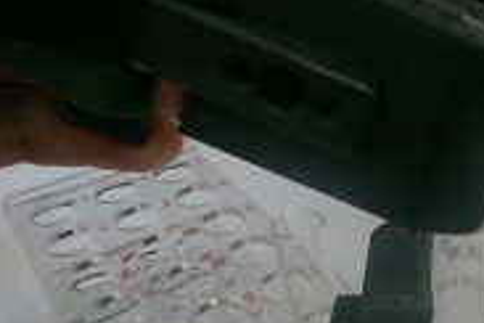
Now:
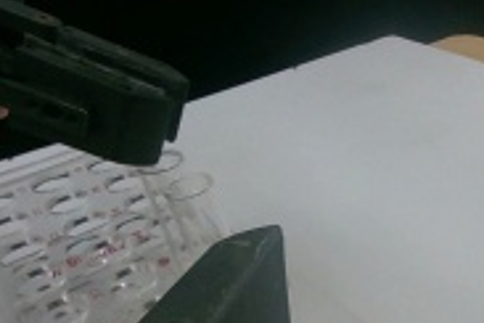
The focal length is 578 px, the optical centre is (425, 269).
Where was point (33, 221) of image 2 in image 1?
[99, 237]
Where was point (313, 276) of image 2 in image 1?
hidden
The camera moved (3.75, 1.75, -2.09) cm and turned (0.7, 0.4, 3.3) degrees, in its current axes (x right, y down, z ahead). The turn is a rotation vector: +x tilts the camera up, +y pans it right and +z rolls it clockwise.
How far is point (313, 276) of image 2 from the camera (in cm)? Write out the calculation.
Match in image 1: hidden, so can't triangulate
Depth by eye ≈ 30.8 cm
